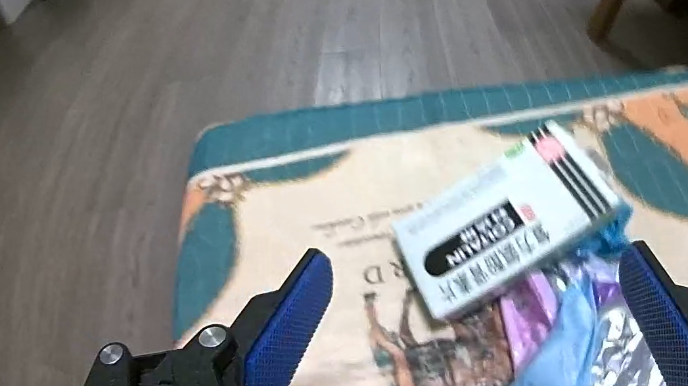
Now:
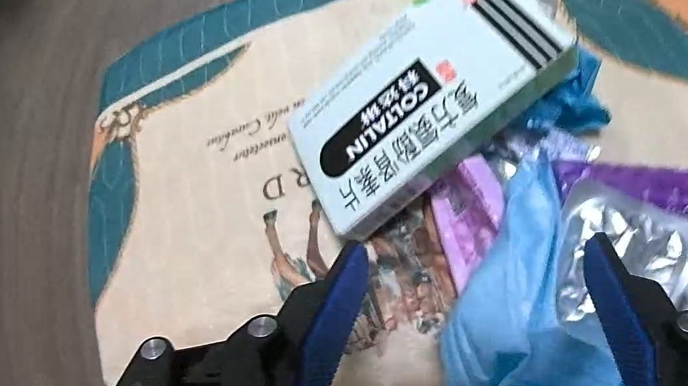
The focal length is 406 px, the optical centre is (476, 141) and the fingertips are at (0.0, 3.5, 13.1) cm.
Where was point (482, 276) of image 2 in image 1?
[544, 353]
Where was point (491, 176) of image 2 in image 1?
[549, 287]
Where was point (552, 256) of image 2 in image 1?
[591, 343]
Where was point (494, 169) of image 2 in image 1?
[550, 282]
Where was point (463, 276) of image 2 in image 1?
[520, 355]
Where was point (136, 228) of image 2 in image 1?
[236, 284]
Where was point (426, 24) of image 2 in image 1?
[515, 175]
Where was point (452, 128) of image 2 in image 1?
[529, 254]
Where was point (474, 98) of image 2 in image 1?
[547, 235]
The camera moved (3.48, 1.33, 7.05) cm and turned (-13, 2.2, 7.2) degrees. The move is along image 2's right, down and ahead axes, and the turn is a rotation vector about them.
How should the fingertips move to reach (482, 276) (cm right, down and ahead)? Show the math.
Same point in image 1: (544, 353)
Lens distortion: too large to triangulate
Estimated depth ≈ 12.9 cm
Right of the camera ≈ 0.2 cm
Down from the camera ≈ 4.5 cm
Offset = (right, down, depth) − fingertips = (0.2, 4.5, 12.9) − (0.0, 3.5, 13.1) = (0.2, 1.0, -0.2) cm
Between the fingers? yes
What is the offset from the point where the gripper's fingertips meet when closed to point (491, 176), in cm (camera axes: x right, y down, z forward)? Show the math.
Same point in image 1: (549, 287)
Lens distortion: too large to triangulate
Estimated depth ≈ 17.0 cm
Right of the camera = (x − centre x) × depth ÷ focal length = (491 − 476) × 17.0 ÷ 406 = 0.6 cm
Down from the camera = (y − centre y) × depth ÷ focal length = (176 − 141) × 17.0 ÷ 406 = 1.5 cm
Offset = (right, down, depth) − fingertips = (0.6, 1.5, 17.0) − (0.0, 3.5, 13.1) = (0.6, -2.0, 3.9) cm
Between the fingers? no
